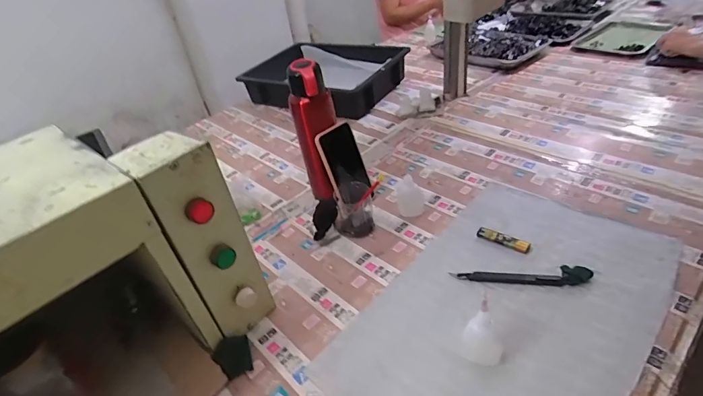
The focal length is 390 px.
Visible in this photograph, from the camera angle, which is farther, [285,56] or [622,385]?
[285,56]

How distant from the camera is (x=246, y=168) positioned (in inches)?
36.54

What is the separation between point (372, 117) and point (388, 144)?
147mm

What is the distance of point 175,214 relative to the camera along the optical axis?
1.423 feet

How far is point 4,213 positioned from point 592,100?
1.109 meters

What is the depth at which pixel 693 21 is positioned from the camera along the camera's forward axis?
48.61 inches

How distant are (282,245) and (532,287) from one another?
405mm

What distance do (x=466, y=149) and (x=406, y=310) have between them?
420mm

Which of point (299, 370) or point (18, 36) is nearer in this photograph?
point (299, 370)

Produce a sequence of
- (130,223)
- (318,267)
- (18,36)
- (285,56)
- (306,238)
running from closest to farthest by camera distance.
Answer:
(130,223)
(318,267)
(306,238)
(285,56)
(18,36)

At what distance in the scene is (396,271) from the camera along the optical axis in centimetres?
61.3

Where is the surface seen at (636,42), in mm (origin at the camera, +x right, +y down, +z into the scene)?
(851, -463, 1177)

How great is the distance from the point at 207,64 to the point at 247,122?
113.7 centimetres

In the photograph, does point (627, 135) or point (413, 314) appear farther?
point (627, 135)

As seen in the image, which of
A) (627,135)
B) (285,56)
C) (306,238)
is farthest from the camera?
(285,56)

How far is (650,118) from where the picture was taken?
858mm

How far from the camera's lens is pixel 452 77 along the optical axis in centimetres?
98.8

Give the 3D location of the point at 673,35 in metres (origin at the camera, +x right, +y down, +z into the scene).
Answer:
(0.847, -0.427, 1.037)

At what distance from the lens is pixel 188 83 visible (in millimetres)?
2030

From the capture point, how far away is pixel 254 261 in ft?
1.732

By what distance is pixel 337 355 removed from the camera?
509mm

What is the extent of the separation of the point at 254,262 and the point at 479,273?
0.319 meters

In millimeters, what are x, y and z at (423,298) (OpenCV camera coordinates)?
(103, 143, 562)
